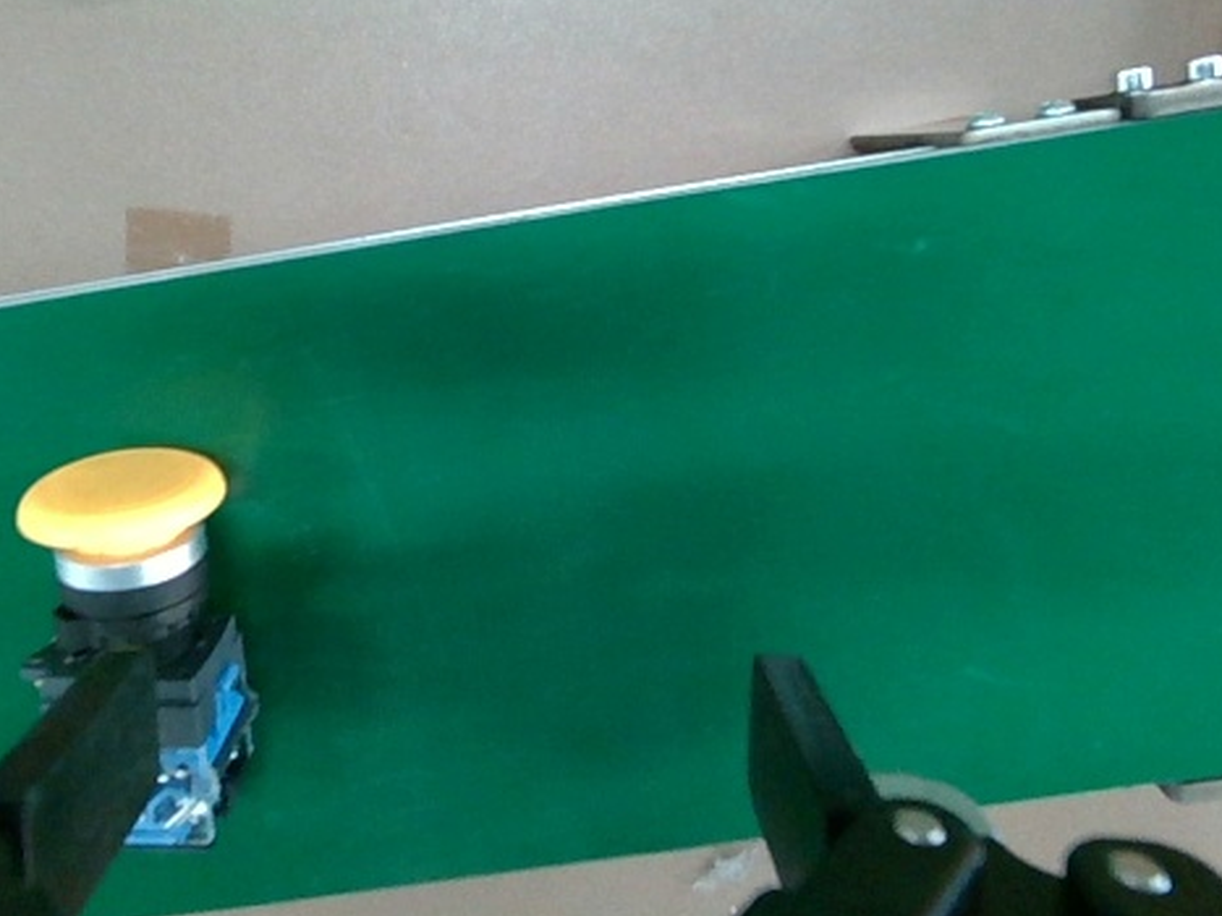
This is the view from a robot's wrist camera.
* **the yellow button located at (124,503) long side:** 38 mm
* **the yellow button located at (124,503) observed depth:** 198 mm
